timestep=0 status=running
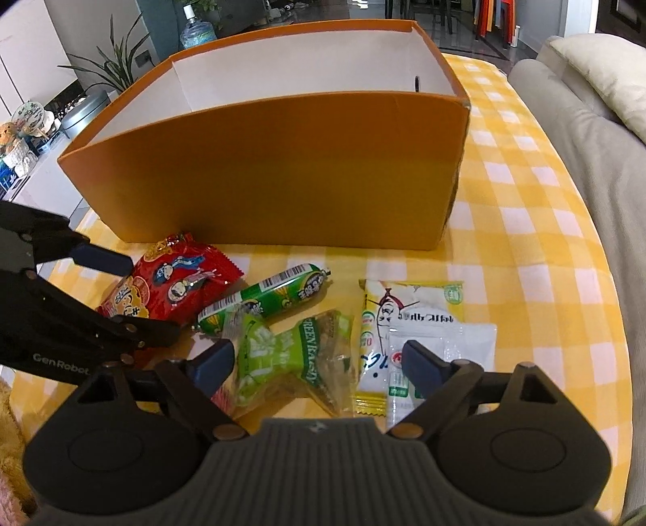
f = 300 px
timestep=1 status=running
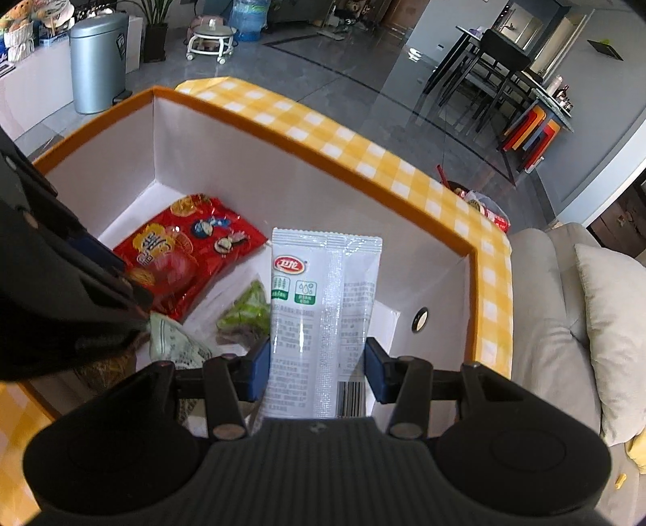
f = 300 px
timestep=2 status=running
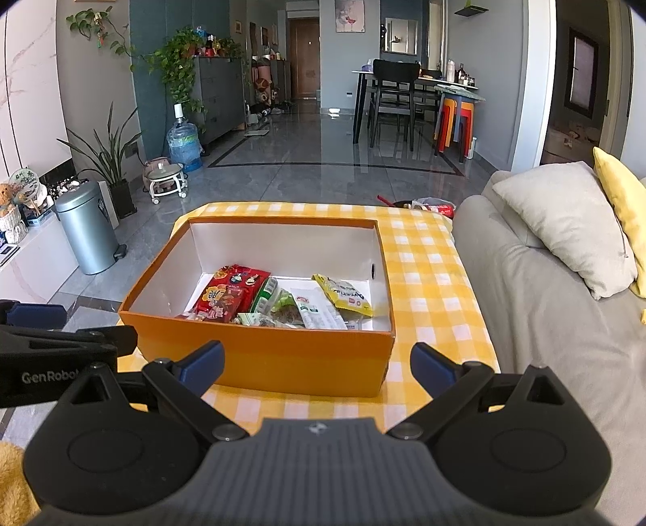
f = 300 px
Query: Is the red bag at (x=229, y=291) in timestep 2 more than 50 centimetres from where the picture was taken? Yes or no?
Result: No
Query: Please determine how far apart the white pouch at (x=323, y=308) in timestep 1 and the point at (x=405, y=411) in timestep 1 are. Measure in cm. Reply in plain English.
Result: That's roughly 8.3 centimetres.
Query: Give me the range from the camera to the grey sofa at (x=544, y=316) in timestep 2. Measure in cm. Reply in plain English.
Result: Roughly 46.2 centimetres.
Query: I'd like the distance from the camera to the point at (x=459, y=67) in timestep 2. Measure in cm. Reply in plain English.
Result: 244.7 centimetres from the camera.
